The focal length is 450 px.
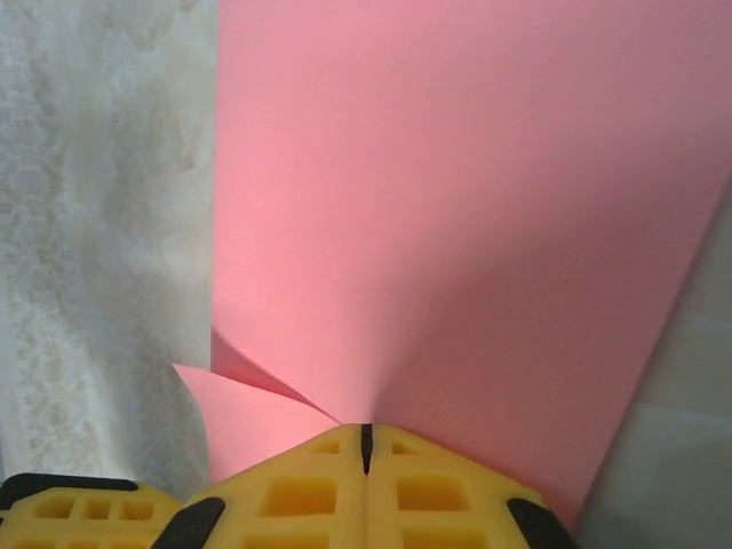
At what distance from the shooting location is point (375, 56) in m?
0.09

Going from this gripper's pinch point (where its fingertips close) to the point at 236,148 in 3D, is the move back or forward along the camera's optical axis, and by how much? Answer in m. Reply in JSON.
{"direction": "forward", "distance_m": 0.026}

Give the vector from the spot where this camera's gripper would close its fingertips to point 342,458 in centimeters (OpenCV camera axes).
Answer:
(-0.5, -0.5, -1.8)

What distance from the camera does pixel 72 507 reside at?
5.63 inches

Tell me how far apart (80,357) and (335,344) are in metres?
0.21

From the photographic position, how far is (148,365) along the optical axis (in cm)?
18.0

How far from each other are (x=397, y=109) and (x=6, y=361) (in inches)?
19.14

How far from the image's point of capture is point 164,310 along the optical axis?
0.534 feet

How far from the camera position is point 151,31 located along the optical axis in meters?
0.14

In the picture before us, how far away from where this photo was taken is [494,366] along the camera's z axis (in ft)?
0.25

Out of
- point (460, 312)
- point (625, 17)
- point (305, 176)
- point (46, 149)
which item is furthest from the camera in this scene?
point (46, 149)

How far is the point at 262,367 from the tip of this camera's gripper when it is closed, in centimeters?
4.4

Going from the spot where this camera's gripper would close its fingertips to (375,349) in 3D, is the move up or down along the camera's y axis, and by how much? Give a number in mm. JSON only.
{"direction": "up", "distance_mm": 21}

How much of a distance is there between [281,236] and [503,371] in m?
0.06

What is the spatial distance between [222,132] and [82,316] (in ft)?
0.54

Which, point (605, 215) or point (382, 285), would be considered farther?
point (382, 285)

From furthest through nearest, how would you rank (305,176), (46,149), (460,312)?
(46,149), (305,176), (460,312)

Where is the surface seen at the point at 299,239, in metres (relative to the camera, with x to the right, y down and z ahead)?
(-0.016, -0.009, 0.106)

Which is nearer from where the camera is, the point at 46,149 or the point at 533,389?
the point at 533,389

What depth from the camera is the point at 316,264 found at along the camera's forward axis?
4.07 inches

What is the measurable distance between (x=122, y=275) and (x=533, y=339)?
0.568ft

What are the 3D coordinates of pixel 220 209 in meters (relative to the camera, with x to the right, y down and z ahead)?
(-0.042, -0.020, 0.129)

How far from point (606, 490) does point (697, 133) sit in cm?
5.0

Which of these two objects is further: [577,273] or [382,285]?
[382,285]

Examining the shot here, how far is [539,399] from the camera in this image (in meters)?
0.07

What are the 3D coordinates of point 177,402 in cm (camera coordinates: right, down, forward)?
(-6.9, 4.5, 16.5)

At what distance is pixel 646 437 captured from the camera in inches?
2.41
